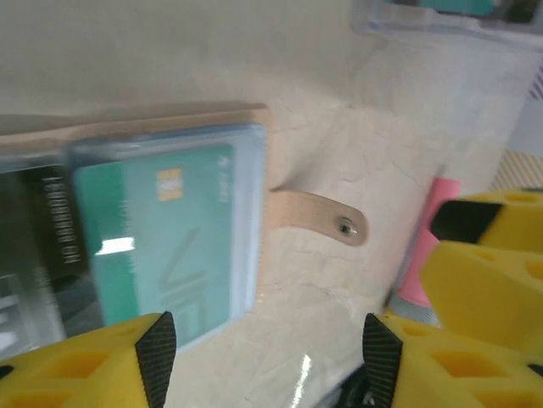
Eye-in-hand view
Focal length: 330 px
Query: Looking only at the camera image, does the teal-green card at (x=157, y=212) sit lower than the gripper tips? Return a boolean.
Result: False.
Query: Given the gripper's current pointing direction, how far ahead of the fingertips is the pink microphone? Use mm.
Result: 200 mm.
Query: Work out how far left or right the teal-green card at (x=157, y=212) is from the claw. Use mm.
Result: Close to 38 mm to the left.
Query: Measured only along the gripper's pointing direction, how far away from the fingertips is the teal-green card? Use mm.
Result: Approximately 33 mm.
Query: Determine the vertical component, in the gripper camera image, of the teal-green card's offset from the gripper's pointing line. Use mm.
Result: Target offset 21 mm up.
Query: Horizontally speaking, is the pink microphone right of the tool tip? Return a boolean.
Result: true
